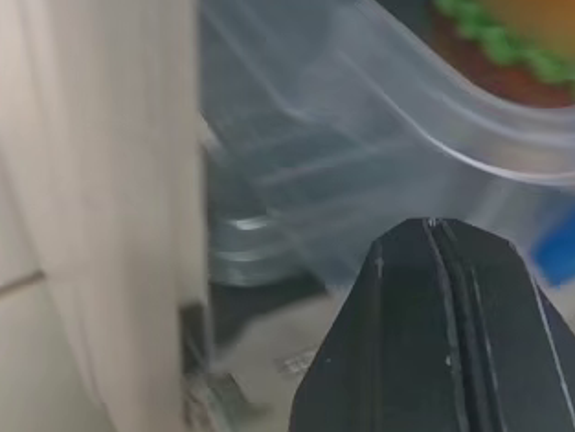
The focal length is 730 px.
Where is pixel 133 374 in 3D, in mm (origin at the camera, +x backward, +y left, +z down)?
(-128, 26, 27)

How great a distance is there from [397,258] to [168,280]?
4.4 centimetres

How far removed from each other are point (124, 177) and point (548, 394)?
0.06 metres

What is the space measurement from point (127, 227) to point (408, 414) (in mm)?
53

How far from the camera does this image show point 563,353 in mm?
66

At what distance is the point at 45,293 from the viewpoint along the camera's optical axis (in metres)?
0.20

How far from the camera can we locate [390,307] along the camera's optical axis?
0.07 meters

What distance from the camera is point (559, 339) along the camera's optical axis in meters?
0.07

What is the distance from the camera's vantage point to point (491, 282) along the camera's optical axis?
0.07m

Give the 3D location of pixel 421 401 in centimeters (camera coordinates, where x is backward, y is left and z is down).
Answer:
(-6.1, -1.1, 1.6)

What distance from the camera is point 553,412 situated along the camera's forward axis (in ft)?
0.20

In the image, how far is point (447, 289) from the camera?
0.07 meters

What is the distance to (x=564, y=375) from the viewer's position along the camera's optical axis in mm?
64

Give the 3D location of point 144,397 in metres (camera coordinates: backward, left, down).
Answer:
(-0.134, 0.025, 0.033)

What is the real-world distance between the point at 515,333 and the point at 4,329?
158mm

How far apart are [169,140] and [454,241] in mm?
37

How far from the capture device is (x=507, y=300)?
0.07 metres
